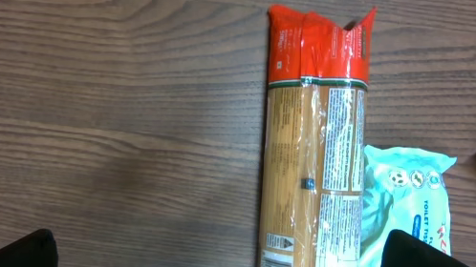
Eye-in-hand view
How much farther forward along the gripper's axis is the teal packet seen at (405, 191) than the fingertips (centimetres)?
12.9

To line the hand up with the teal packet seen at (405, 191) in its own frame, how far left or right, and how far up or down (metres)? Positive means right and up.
+0.150, -0.072

